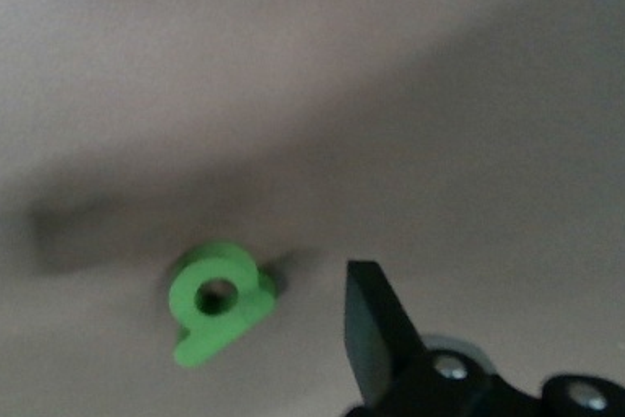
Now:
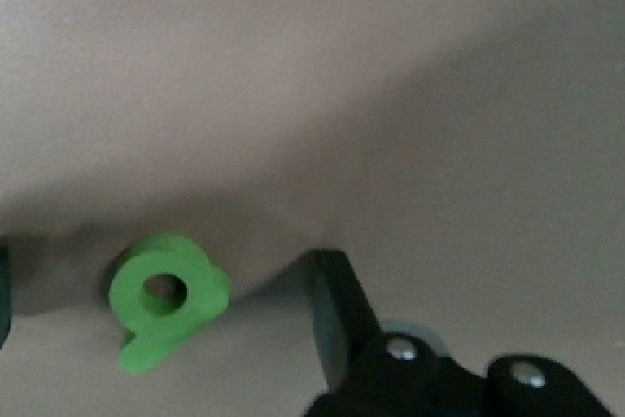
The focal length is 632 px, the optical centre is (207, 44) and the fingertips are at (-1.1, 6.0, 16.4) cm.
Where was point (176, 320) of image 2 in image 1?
[228, 319]
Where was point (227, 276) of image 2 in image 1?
[271, 278]
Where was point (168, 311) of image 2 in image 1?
[221, 311]
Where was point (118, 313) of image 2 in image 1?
[174, 312]
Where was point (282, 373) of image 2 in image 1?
[318, 364]
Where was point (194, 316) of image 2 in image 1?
[244, 316]
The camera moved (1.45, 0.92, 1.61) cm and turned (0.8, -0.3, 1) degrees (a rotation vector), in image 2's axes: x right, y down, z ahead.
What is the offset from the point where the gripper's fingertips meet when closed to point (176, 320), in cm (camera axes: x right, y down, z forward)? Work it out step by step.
Match in image 1: (228, 319)
Lens distortion: small
Corrected for the turn = (228, 319) rotated by (-0.8, 0.3, -1) degrees = (236, 329)
Shift in x = 236 - 176 = 60 px
Pixels from centre = 236 - 207 = 29 px
Depth = (focal length * move right - pixels from centre * move ahead) / shift = (632 * 1.45 - 29 * 1.61) / 60 = (916.4 - 46.69) / 60 = 869.71 / 60 = 14.5 cm
Right of the camera = (x - centre x) * depth / focal length = (176 - 207) * 14.5 / 632 = -0.7 cm
Down from the camera = (y - centre y) * depth / focal length = (320 - 44) * 14.5 / 632 = 6.3 cm
Offset = (right, down, depth) - fingertips = (-0.7, 6.3, 14.5) - (-1.1, 6.0, 16.4) = (0.4, 0.3, -1.9) cm
If I closed now, would that point be between the fingertips? yes
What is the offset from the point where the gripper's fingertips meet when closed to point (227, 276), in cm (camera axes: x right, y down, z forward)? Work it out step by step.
Match in image 1: (271, 278)
Lens distortion: small
Corrected for the turn = (271, 278) rotated by (-0.8, 0.3, -1) degrees = (279, 287)
Shift in x = 279 - 227 = 52 px
Pixels from centre = 279 - 207 = 72 px
Depth = (focal length * move right - pixels from centre * move ahead) / shift = (632 * 1.45 - 72 * 1.61) / 52 = (916.4 - 115.92) / 52 = 800.48 / 52 = 15.4 cm
Right of the camera = (x - centre x) * depth / focal length = (227 - 207) * 15.4 / 632 = 0.5 cm
Down from the camera = (y - centre y) * depth / focal length = (276 - 44) * 15.4 / 632 = 5.7 cm
Offset = (right, down, depth) - fingertips = (0.5, 5.7, 15.4) - (-1.1, 6.0, 16.4) = (1.6, -0.3, -1.0) cm
If I closed now, would that point be between the fingertips? yes
